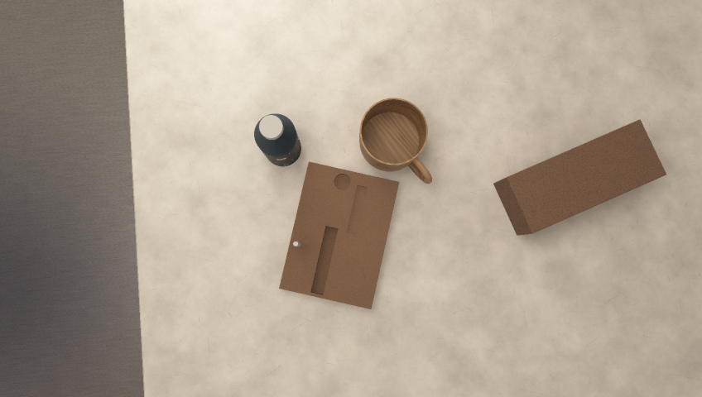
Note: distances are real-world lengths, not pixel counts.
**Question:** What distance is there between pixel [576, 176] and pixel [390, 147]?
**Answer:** About 0.274 m.

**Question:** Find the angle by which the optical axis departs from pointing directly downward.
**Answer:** About 5°.

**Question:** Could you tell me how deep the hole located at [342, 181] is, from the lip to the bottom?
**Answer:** About 0.007 m.

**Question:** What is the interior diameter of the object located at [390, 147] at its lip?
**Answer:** About 0.092 m.

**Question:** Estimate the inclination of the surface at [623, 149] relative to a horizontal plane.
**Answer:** About 0°.

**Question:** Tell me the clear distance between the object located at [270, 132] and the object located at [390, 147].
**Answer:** About 0.088 m.

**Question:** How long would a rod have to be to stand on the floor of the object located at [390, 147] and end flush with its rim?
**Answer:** About 0.075 m.

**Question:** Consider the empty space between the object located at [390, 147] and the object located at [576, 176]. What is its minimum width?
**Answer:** About 0.101 m.

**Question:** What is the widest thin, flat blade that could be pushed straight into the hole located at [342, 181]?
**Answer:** About 0.025 m.

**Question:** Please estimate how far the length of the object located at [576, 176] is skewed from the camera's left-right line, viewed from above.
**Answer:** About 23°.

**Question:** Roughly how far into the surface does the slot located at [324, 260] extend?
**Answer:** About 0.017 m.

